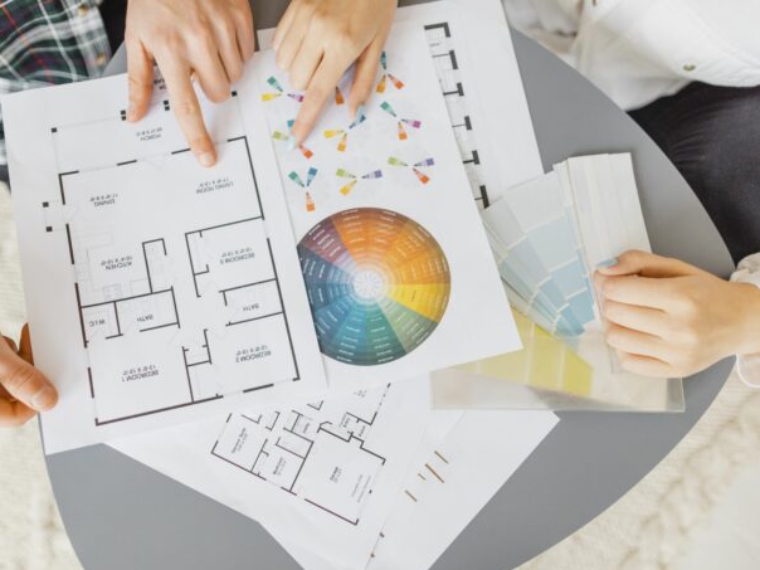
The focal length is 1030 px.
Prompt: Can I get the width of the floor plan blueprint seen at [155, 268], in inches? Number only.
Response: 8.7

